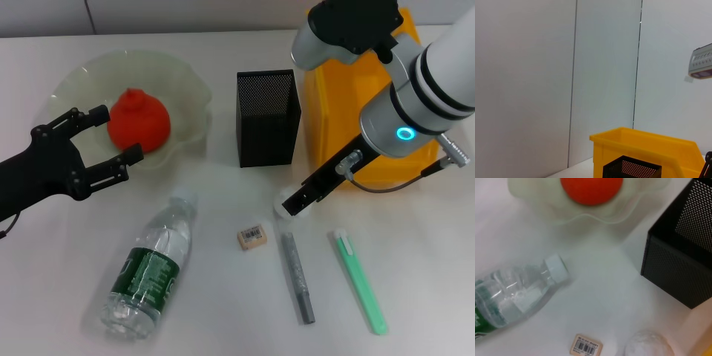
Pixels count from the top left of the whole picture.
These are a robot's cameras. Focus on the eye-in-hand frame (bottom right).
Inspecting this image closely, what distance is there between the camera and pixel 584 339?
24.9 centimetres

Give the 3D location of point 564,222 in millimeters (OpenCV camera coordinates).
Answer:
(-45, -64, 320)

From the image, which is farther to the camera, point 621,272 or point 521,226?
point 521,226

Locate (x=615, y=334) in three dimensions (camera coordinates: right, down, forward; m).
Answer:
(0.022, 0.076, 0.256)

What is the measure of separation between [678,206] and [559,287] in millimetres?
166

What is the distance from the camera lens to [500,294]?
0.820ft

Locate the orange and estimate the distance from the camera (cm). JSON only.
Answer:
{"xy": [591, 189], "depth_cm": 28.6}

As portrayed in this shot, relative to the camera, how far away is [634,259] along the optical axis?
11.26 inches

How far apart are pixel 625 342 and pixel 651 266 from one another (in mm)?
90

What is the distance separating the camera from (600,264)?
28.9cm

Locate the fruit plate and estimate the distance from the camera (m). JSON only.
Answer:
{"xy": [548, 207], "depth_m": 0.332}

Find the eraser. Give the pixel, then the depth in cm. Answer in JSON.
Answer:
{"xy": [585, 345], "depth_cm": 24.6}

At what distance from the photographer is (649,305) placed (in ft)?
0.862

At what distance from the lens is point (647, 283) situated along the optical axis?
27.3 cm

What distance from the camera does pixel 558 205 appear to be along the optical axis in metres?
0.326

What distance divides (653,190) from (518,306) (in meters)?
0.222

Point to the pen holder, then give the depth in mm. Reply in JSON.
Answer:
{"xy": [682, 263], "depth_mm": 180}

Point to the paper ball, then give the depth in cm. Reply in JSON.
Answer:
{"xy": [649, 344], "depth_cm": 24.8}

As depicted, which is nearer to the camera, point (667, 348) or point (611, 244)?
point (667, 348)

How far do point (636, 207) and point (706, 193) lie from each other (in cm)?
12.2

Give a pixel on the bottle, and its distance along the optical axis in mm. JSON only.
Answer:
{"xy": [515, 297], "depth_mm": 255}

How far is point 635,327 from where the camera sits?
256 mm

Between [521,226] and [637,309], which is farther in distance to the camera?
[521,226]
